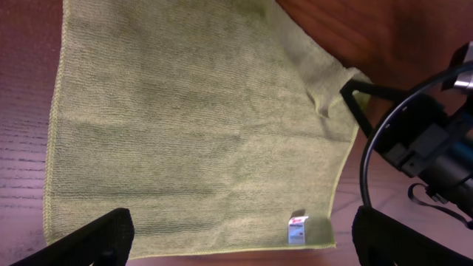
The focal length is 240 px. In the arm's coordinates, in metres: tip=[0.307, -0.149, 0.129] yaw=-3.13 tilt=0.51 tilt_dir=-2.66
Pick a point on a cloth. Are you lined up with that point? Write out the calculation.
Cloth: pixel (197, 140)
Where the gripper would land: (168, 138)
Gap right in the image ≈ 0.027 m
Gap up in the image ≈ -0.005 m
Image right, in the arm's axes = (cos(yaw), sin(yaw)) = (cos(-3.13), sin(-3.13)) = (-1.000, -0.012)
Image up, in the arm's axes = (-sin(yaw), cos(yaw)) = (0.012, -1.000)
Move = gap right · image right + gap up · image up = 0.027 · (-1.000, -0.012) + (-0.005) · (0.012, -1.000) = (-0.027, 0.005) m
Target = tip + move = (0.307, -0.149) + (-0.027, 0.005) = (0.280, -0.144) m
Length of the move = √((-0.027)² + 0.005²) = 0.027 m
Lined up (within 0.02 m)? 0.027 ≥ 0.02, so no
